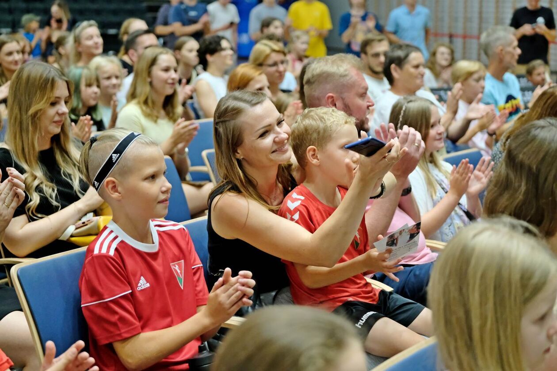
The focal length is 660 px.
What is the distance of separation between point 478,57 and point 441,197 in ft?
25.7

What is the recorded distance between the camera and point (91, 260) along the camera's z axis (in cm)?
190

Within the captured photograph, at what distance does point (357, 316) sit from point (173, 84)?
2710mm

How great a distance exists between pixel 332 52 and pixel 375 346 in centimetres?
1078

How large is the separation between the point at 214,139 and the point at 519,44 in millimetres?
7133

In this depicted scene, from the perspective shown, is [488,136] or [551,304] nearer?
[551,304]

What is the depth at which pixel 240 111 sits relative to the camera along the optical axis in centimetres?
222

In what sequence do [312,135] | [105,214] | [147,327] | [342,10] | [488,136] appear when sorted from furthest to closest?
[342,10]
[488,136]
[105,214]
[312,135]
[147,327]

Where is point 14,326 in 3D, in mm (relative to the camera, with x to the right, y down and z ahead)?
(-879, 471, 2197)

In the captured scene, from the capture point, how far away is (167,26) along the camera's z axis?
29.3ft

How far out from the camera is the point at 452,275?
1337mm

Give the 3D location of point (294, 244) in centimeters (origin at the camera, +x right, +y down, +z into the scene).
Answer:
(5, 18, 204)

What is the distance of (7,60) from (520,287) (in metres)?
4.71

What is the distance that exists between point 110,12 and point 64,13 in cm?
309

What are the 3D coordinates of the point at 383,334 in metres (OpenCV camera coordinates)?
(0.33, 0.47, 2.07)

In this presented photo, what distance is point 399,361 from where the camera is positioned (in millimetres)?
1441

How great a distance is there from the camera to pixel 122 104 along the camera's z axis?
5.51 m

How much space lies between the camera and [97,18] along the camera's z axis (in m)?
11.1

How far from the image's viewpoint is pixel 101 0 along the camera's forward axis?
1137 cm

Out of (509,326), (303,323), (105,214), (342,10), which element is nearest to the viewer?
(303,323)

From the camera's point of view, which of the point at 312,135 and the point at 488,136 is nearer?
the point at 312,135

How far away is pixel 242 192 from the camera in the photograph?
2164 mm

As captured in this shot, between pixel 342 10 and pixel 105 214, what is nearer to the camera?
pixel 105 214
